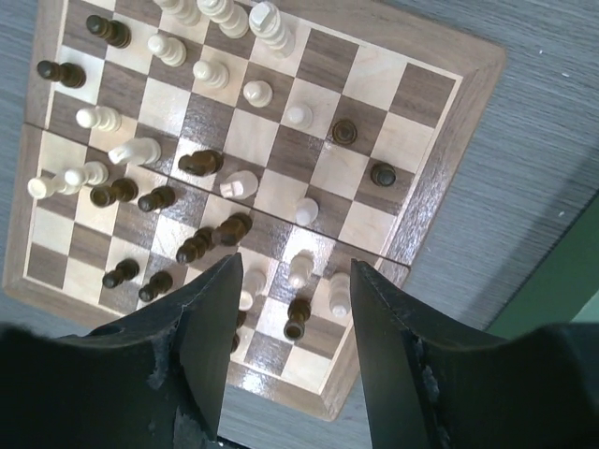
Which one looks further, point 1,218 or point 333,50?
point 1,218

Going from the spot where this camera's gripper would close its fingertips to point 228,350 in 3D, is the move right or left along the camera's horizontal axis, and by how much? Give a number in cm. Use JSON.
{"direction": "left", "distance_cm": 2.2}

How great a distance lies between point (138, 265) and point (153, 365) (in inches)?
8.99

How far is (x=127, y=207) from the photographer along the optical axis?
0.259 metres

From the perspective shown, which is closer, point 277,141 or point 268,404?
point 277,141

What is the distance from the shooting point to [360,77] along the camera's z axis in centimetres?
22.1

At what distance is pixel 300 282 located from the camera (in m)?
0.228

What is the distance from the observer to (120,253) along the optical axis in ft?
0.881

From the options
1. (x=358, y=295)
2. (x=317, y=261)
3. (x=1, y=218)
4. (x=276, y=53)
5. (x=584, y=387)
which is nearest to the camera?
(x=584, y=387)

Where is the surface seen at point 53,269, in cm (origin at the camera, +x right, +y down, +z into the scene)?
(-19.0, 3.5, 28.0)

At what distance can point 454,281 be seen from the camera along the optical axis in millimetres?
270

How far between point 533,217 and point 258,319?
0.207m

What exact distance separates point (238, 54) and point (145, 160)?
0.088 meters

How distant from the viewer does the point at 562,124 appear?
236 mm

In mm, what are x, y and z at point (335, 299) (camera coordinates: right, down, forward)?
(21, 45, 219)

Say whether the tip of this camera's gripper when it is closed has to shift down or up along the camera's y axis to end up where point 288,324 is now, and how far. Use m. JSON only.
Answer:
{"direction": "down", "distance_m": 0.046}

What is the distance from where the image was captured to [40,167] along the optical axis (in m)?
0.259

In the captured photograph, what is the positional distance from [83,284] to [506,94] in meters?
0.331

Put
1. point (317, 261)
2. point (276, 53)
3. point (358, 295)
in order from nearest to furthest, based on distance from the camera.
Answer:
point (358, 295) < point (276, 53) < point (317, 261)

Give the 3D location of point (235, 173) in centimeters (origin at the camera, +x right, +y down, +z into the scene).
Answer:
(-4.0, -3.1, 22.4)

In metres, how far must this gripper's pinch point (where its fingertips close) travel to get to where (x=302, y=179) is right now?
0.101

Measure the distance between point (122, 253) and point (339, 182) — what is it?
16.7 centimetres

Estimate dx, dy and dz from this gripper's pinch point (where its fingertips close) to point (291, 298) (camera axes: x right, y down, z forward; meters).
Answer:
(-0.004, 0.035, 0.112)

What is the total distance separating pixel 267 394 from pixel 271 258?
0.373 ft

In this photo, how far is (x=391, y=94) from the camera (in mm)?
221

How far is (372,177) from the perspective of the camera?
0.225 metres

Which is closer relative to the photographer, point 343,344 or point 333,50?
point 333,50
